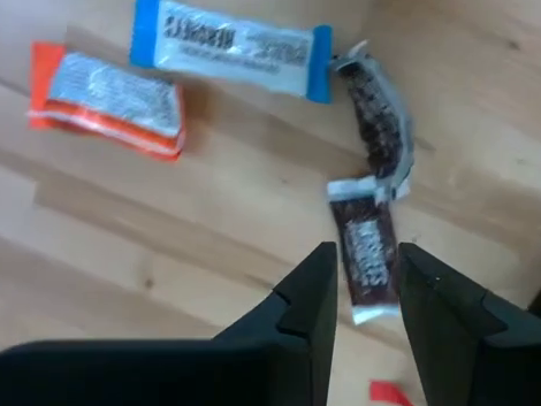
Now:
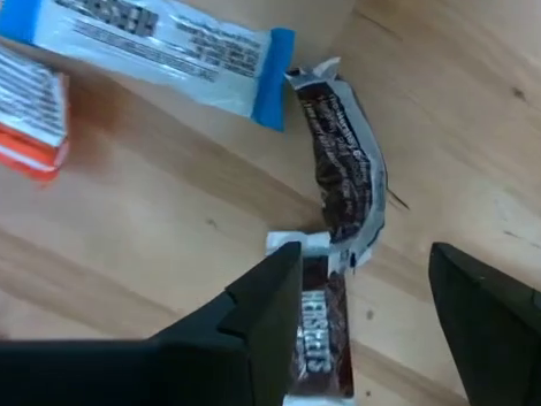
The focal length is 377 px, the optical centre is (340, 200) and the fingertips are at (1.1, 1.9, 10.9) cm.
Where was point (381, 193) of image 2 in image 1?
[410, 137]
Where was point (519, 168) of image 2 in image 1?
[522, 106]
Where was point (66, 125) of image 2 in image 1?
[180, 120]
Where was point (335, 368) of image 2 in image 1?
[390, 282]
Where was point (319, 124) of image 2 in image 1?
[357, 93]
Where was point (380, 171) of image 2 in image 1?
[407, 121]
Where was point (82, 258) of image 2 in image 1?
[197, 219]
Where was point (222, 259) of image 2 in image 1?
[296, 209]
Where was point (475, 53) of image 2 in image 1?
[472, 19]
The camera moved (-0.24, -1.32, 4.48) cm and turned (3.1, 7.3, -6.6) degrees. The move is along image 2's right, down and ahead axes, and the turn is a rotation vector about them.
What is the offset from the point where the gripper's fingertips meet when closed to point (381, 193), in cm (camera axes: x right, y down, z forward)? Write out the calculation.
Match in image 1: (410, 137)
Lens distortion: small
Corrected for the turn = (410, 137) rotated by (-3.1, -7.3, 6.6) degrees = (366, 164)
Disparity in y = 164 - 193 = -29 px
Pixels from centre = 164 - 200 = -36 px
Depth = (focal length * move down - pixels from centre * move ahead) / disparity = (377 * (-1.32) - (-36) * 4.48) / (-29) = (-497.64 - (-161.28)) / (-29) = -336.36 / (-29) = 11.6 cm
Right of the camera = (x - centre x) * depth / focal length = (381 - 340) * 11.6 / 377 = 1.3 cm
Down from the camera = (y - centre y) * depth / focal length = (193 - 200) * 11.6 / 377 = -0.2 cm
From the fingertips = (right, down, depth) - fingertips = (1.3, -0.2, 11.6) - (1.1, 1.9, 10.9) = (0.2, -2.1, 0.7) cm
If I closed now, would that point be between the fingertips? maybe
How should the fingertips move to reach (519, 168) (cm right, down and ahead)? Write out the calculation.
Match in image 1: (522, 106)
Lens distortion: small
Corrected for the turn = (522, 106) rotated by (-3.1, -7.3, 6.6) degrees = (472, 149)
Disparity in x = 472 - 519 = -47 px
Pixels from centre = 472 - 340 = 132 px
Depth = (focal length * move right - pixels from centre * move ahead) / disparity = (377 * (-0.24) - 132 * 4.48) / (-47) = (-90.48 - 591.36) / (-47) = -681.84 / (-47) = 14.5 cm
Right of the camera = (x - centre x) * depth / focal length = (519 - 340) * 14.5 / 377 = 6.9 cm
Down from the camera = (y - centre y) * depth / focal length = (168 - 200) * 14.5 / 377 = -1.2 cm
From the fingertips = (right, down, depth) - fingertips = (6.9, -1.2, 14.5) - (1.1, 1.9, 10.9) = (5.8, -3.1, 3.6) cm
If I closed now, would that point be between the fingertips? no
